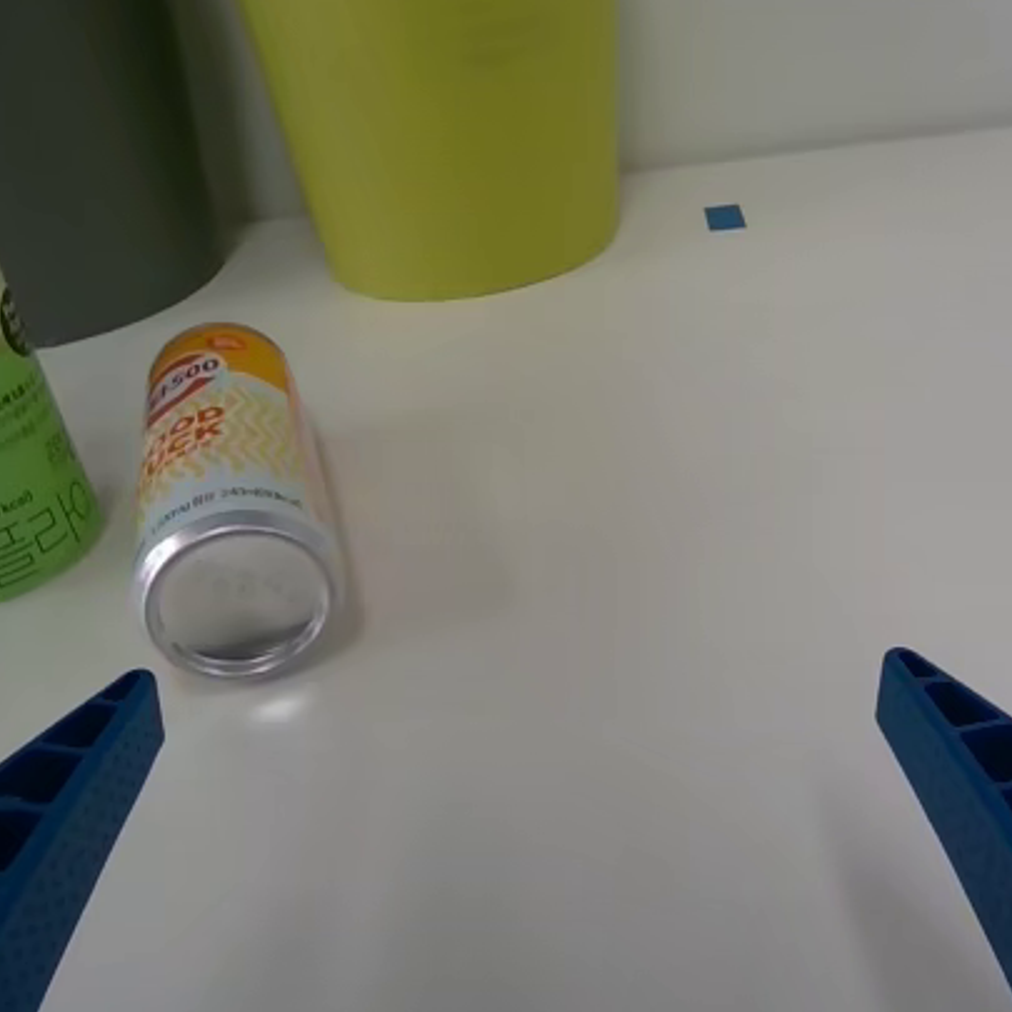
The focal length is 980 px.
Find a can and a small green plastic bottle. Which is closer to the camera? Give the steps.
Can: at (238, 543), depth ≈ 23.7 cm
Small green plastic bottle: at (6, 493), depth ≈ 29.3 cm
Comparison: 23.7 < 29.3
Answer: can
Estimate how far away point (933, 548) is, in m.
0.27
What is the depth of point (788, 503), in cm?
29.7
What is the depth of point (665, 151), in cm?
61.5
